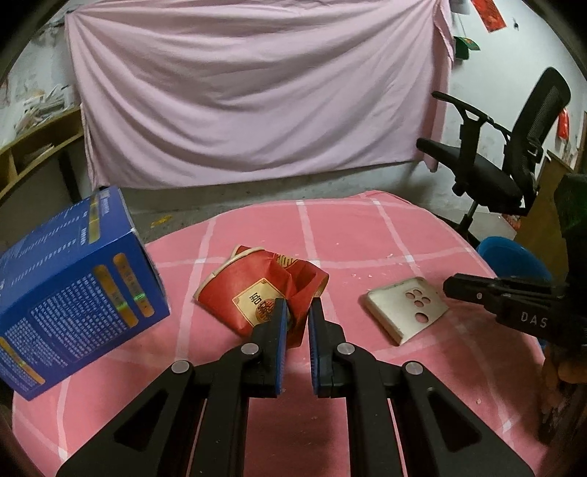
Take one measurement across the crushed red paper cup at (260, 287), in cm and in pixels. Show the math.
Real size ≈ 5.9 cm
Opposite edges: (240, 335), (276, 253)
Size in the image = √((276 − 240)² + (335 − 253)²) = 90 px
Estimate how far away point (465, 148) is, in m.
0.488
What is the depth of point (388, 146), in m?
0.964
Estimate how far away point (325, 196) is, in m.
1.153
